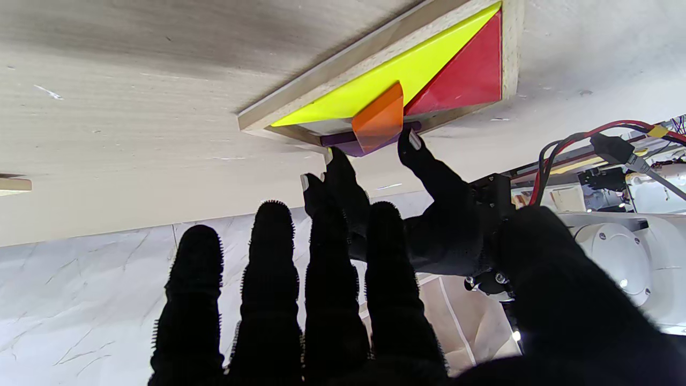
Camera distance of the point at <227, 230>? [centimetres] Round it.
59
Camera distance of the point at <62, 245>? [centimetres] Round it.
44
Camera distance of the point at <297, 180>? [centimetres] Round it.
40
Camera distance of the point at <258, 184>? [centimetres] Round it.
37
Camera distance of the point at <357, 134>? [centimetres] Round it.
22
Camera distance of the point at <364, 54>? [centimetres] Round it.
15
